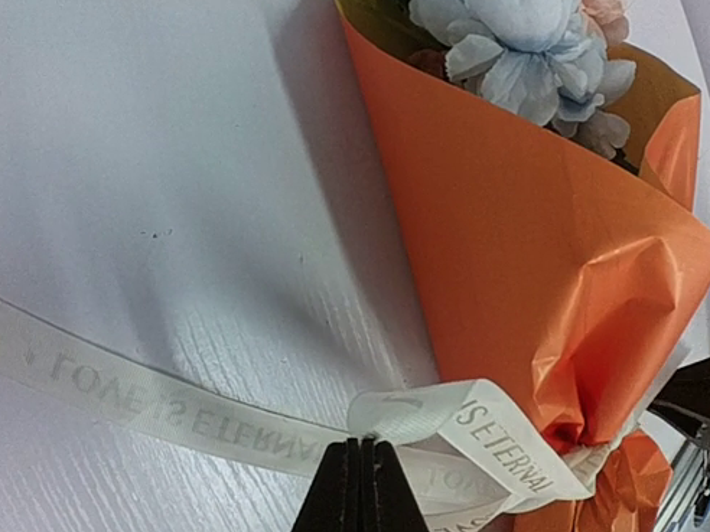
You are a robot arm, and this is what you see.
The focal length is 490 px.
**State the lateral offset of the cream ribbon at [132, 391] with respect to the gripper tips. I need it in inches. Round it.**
left: 3 in

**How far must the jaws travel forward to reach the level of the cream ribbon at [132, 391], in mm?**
45 mm

